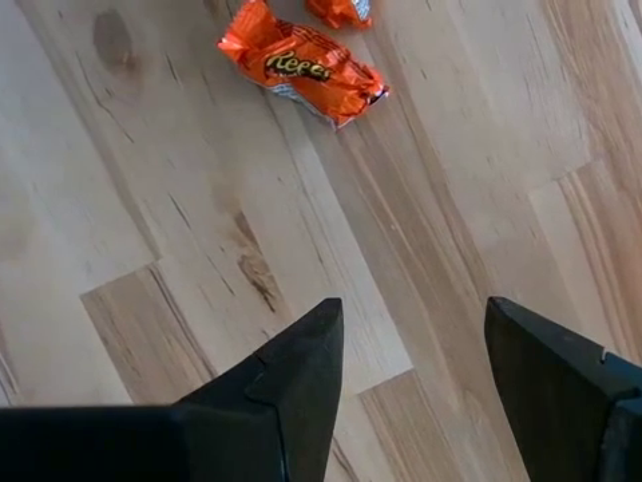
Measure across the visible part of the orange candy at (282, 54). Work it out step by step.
Real span ≈ 7.1 cm
Endpoints: (230, 24), (370, 105)
Span in the image = √((370 − 230)² + (105 − 24)²) = 162 px
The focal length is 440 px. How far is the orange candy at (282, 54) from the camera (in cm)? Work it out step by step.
Distance = focal length × real span / span in the image = 440 × 7.1 / 162 = 19.3 cm
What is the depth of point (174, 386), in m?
0.211
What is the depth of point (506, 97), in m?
0.217
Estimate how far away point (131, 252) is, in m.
0.207
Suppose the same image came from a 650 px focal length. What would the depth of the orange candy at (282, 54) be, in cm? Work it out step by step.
Distance = focal length × real span / span in the image = 650 × 7.1 / 162 = 28.5 cm
